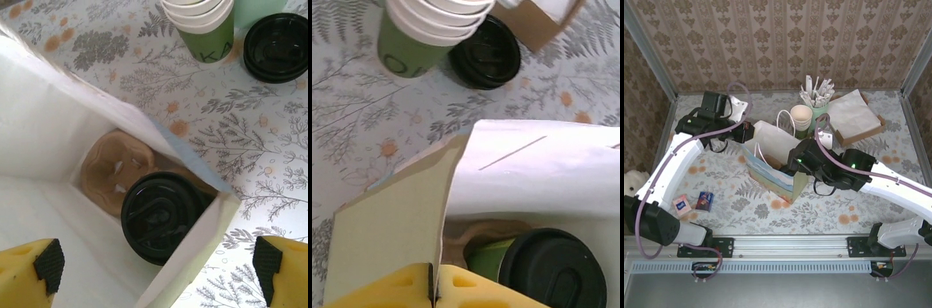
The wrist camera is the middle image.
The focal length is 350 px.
Would lining up on the black lid at pixel <554, 277> mean heading right? True or false?
True

Would lining up on the brown pulp carrier tray at pixel <481, 230> mean heading right? True or false?
True

In the direction the fingers point, how far is the brown pulp carrier tray at pixel <481, 230> ahead of the jaws (inches)? Number only.
7

